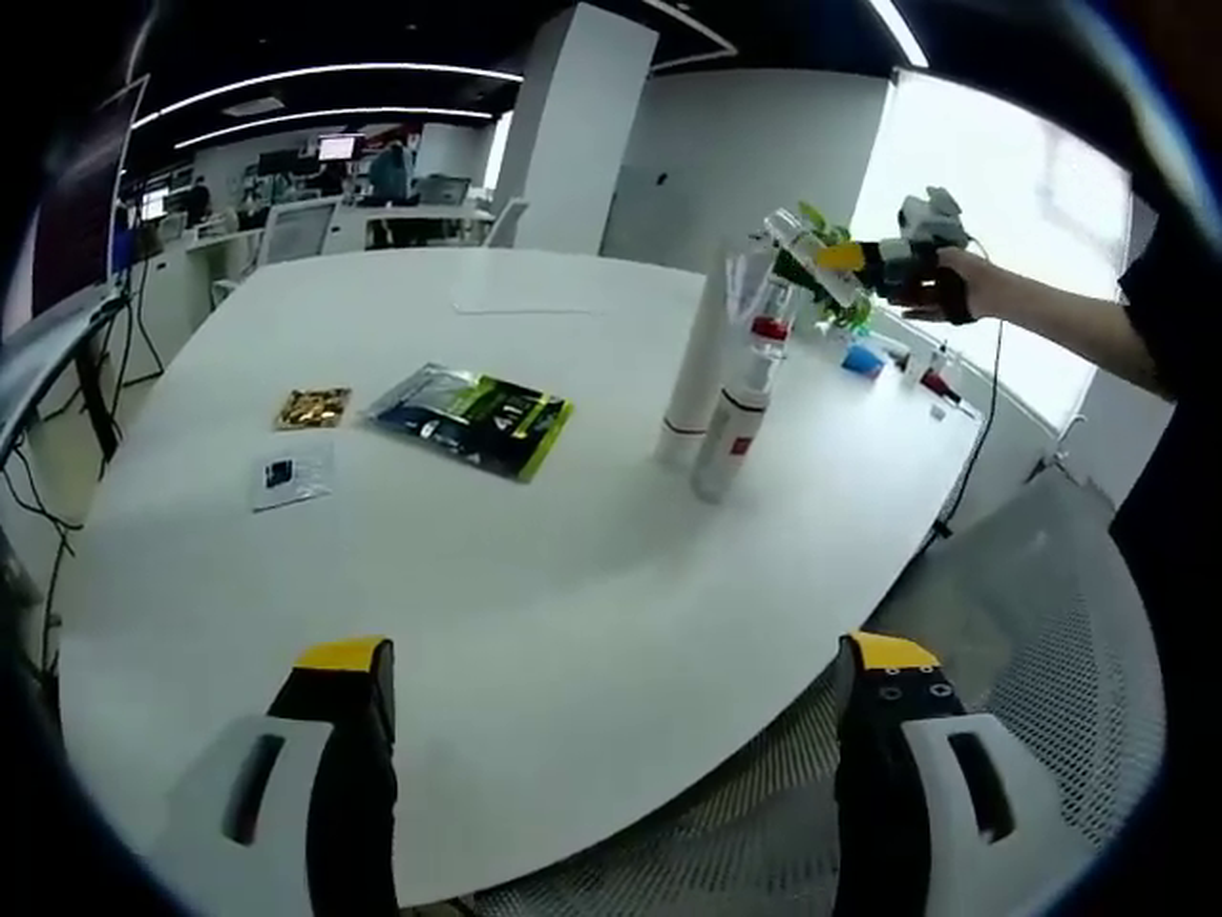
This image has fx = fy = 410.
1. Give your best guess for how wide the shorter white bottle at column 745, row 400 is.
~31 mm
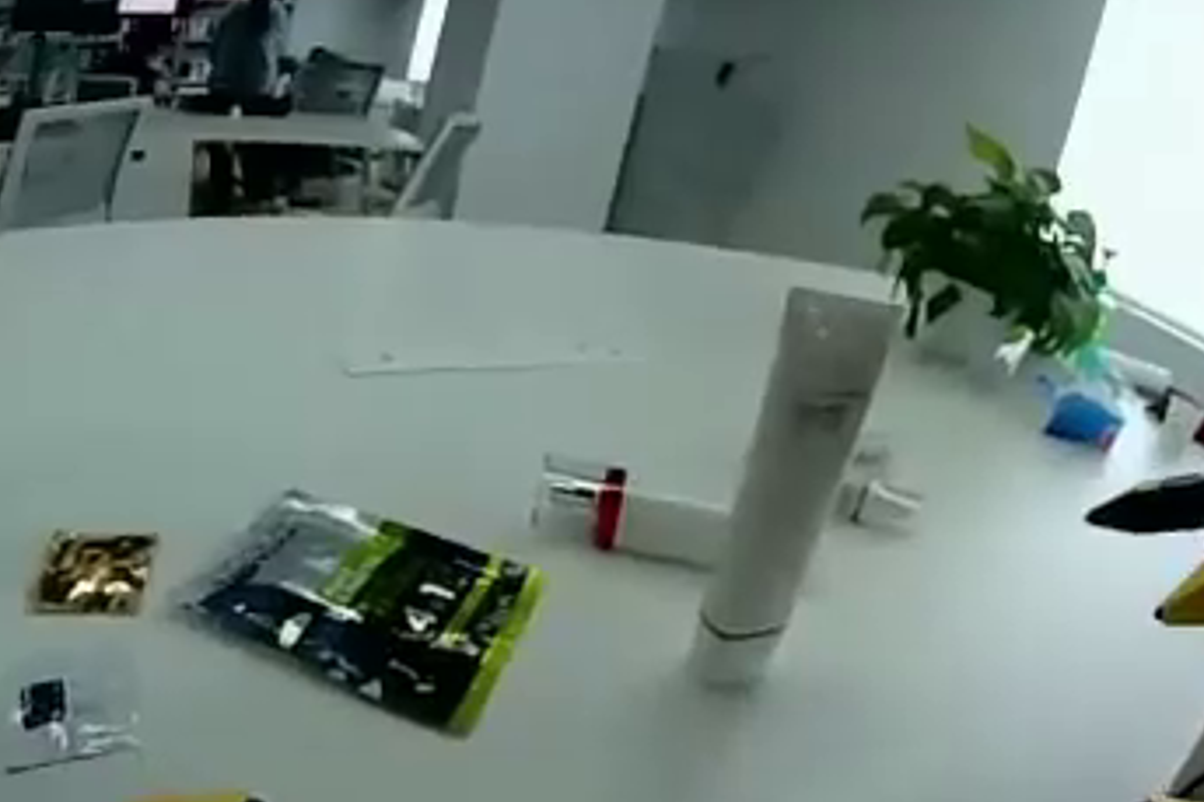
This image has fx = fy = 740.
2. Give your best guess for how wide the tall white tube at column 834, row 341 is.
~39 mm
